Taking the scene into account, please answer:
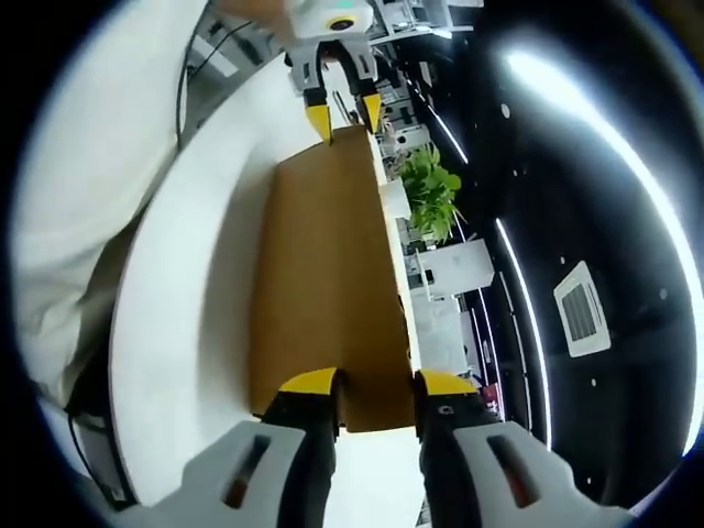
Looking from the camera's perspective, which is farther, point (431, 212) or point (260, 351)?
point (431, 212)

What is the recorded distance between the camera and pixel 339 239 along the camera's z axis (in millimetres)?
169

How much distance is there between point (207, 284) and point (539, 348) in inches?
167.65

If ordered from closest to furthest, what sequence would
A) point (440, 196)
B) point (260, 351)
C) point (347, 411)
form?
point (347, 411), point (260, 351), point (440, 196)

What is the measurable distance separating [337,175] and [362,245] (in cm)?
8.8

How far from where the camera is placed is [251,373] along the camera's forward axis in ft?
0.48

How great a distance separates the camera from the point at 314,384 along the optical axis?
9.2cm

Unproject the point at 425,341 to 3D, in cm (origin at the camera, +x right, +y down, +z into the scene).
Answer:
(30.1, 39.6, 117.9)

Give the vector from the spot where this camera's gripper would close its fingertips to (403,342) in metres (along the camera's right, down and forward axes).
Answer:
(0.007, -0.015, -0.007)

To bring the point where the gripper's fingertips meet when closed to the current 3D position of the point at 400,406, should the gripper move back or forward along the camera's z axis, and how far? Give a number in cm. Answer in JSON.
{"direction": "back", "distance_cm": 2.2}

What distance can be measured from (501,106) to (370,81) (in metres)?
3.47

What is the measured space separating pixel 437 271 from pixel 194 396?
5508 millimetres

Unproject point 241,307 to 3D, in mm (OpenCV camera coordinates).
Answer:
(-102, 31, 163)

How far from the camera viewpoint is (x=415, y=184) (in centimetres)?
76.5

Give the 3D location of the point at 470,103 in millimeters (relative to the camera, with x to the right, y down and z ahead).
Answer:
(1826, -2968, 3105)

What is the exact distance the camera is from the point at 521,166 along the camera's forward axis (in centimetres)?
248.8

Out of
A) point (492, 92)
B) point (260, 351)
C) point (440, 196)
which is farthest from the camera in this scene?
point (492, 92)

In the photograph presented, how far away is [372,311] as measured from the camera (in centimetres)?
13.5

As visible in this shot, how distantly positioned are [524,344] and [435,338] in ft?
13.16

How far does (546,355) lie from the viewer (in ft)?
8.98

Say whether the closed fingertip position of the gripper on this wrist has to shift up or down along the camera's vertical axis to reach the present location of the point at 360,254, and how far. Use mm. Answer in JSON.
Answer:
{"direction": "up", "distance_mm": 64}

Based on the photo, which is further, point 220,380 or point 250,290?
point 250,290

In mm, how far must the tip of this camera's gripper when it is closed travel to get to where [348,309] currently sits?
41

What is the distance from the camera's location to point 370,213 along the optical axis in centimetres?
16.8

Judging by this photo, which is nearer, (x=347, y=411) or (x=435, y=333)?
(x=347, y=411)

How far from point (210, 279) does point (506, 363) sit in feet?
20.83

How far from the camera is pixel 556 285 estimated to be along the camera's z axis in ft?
7.73
